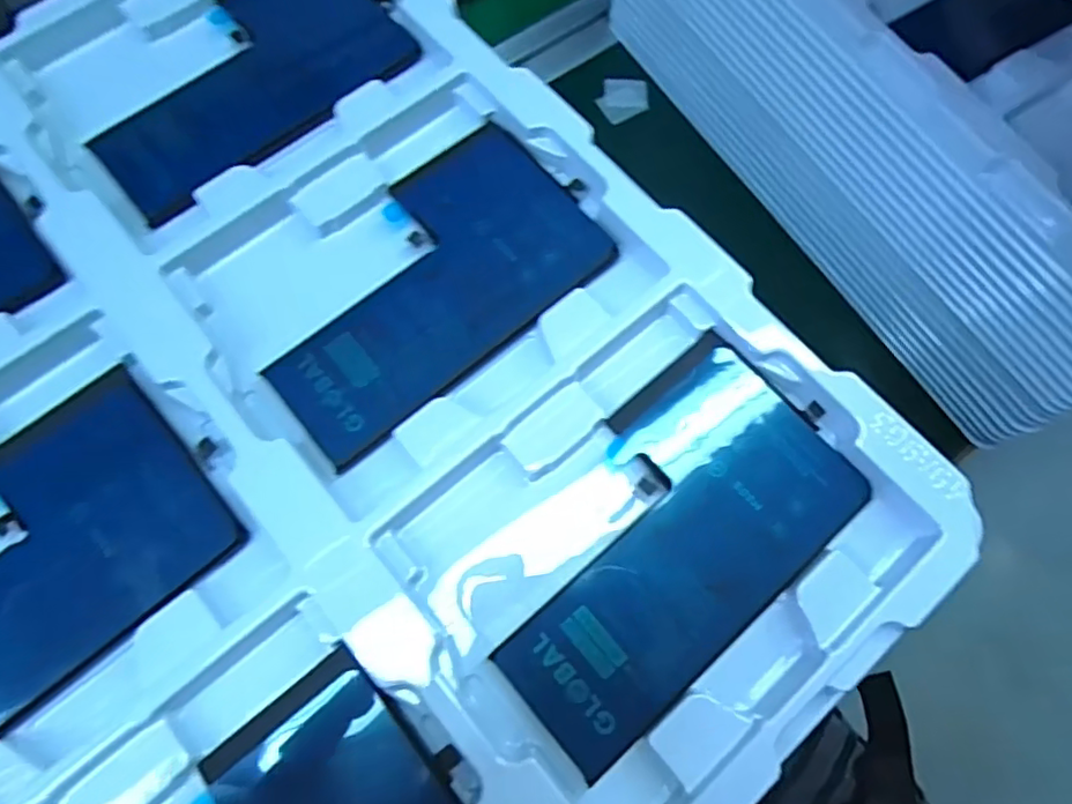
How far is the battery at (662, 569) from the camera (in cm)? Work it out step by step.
Endpoints: (800, 414), (524, 702)
True size ≈ 10.9 cm
Size in pixels = √((800 − 524)² + (702 − 414)²) = 399 px
Focal length ≈ 670 px
Depth = focal length × true size ÷ size in pixels = 670 × 10.9 ÷ 399 = 18.3 cm
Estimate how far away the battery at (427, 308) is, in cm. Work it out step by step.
Endpoints: (286, 406), (565, 187)
True size ≈ 10.8 cm
Size in pixels = √((565 − 286)² + (406 − 187)²) = 355 px
Depth = focal length × true size ÷ size in pixels = 670 × 10.8 ÷ 355 = 20.4 cm
